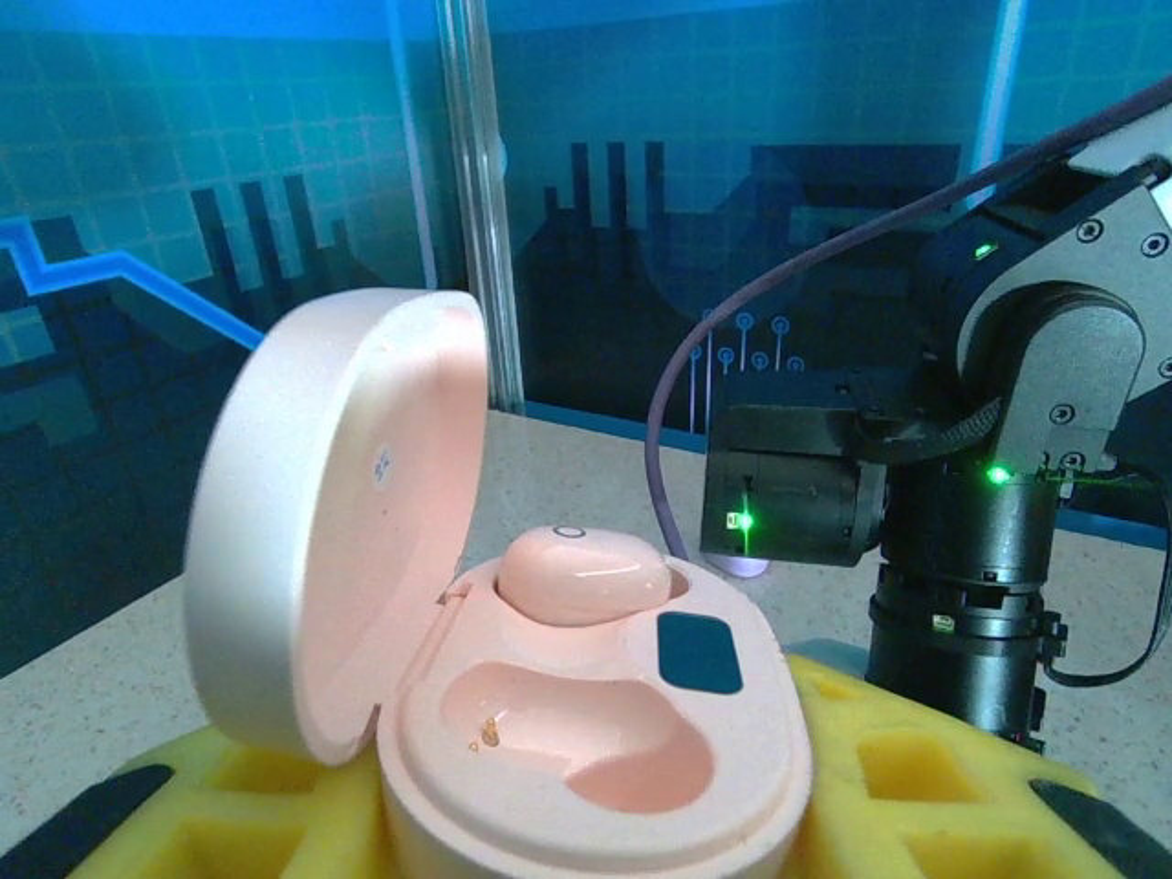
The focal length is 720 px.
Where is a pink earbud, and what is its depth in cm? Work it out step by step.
Pixel: (563, 575)
Endpoints: (499, 575), (671, 575)
Size in the image = 671 - 499 = 172 px
Actual size ≈ 2.1 cm
Distance = focal length · actual size / size in the image = 720 · 2.1 / 172 = 8.8 cm
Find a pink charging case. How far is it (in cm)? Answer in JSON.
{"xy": [629, 746], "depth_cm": 6.5}
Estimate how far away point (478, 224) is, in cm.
80.5
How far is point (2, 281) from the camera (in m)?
0.46
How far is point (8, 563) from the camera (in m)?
0.49
